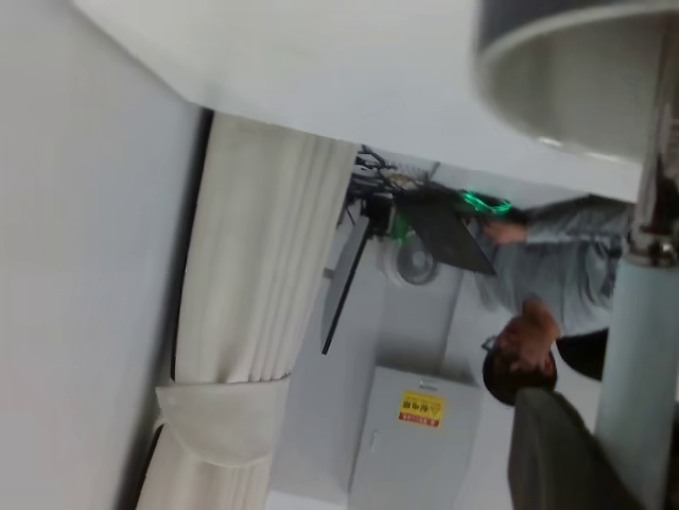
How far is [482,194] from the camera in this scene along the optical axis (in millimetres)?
1629

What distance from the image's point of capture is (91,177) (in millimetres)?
542

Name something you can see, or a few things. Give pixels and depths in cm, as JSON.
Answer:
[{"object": "person", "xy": [530, 352], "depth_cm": 175.9}]

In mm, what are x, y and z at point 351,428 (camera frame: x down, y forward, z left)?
(899, 3473, -91)

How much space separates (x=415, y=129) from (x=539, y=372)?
4.371 ft

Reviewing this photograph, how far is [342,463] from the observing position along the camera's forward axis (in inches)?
137.51

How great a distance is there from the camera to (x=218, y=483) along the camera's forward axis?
2.752 feet

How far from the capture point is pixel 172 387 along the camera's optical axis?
2.738ft

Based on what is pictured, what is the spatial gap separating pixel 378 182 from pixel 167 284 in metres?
1.082

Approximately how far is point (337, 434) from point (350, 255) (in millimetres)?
1957

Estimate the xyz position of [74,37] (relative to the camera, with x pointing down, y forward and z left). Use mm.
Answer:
(-158, 459, 183)

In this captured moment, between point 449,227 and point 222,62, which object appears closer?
point 222,62

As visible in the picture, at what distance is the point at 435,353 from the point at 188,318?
2708mm

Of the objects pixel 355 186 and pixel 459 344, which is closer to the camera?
pixel 355 186

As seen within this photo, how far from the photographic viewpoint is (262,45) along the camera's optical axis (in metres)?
0.433

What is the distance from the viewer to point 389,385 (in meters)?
3.408

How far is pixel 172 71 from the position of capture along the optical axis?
1.906ft

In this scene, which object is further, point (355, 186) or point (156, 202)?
point (355, 186)
